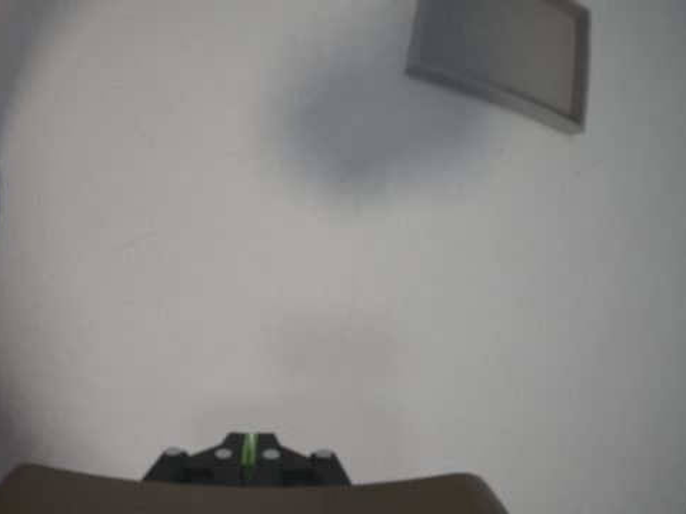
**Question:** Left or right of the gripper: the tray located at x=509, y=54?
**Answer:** right

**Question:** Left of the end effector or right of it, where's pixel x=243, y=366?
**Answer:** left

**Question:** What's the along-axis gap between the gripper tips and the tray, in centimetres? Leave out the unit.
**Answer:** 12.0

